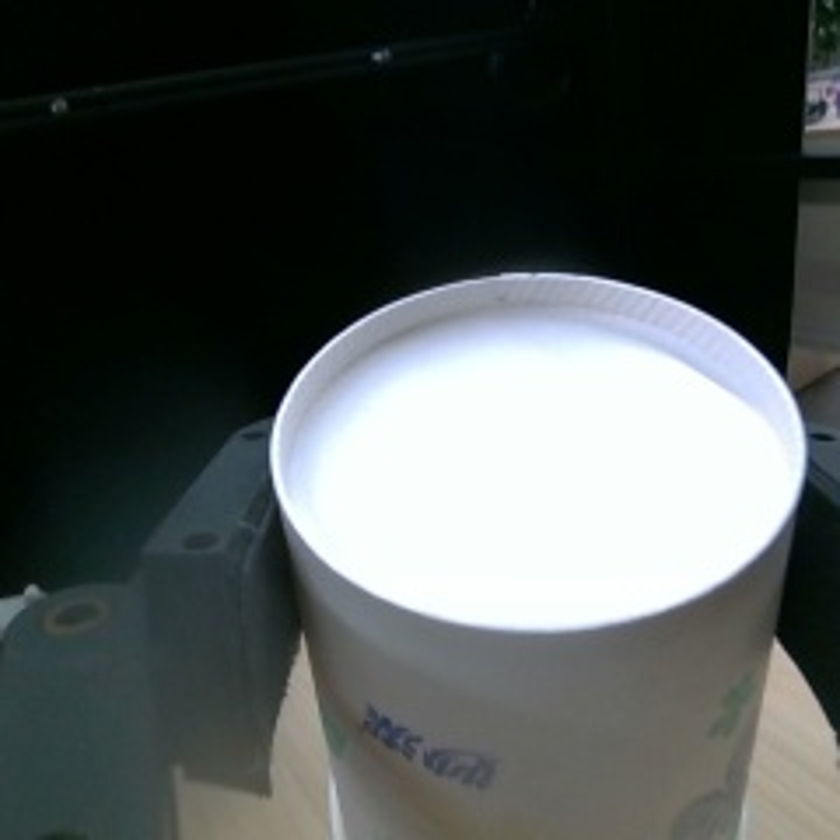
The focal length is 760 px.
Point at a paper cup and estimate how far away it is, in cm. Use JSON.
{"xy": [540, 449], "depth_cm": 8.5}
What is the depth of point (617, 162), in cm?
117.8
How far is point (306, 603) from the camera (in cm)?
8.0
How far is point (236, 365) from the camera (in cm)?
82.2
